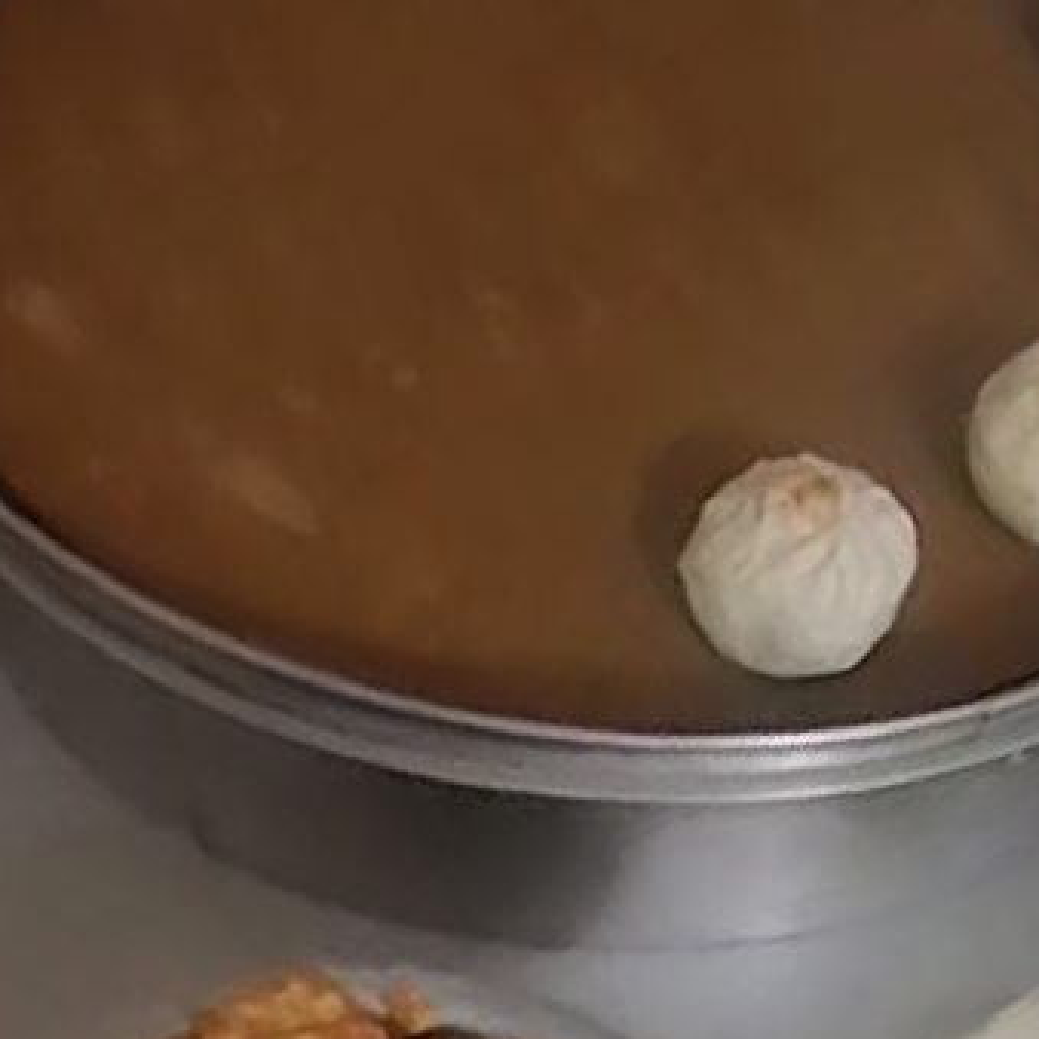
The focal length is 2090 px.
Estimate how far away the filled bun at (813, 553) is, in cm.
55.9
